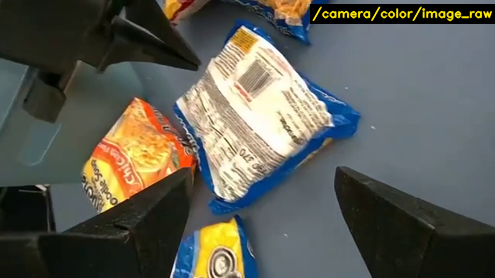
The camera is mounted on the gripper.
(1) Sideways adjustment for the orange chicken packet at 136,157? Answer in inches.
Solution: left by 4.3 inches
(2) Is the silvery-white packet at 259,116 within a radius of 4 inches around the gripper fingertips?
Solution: yes
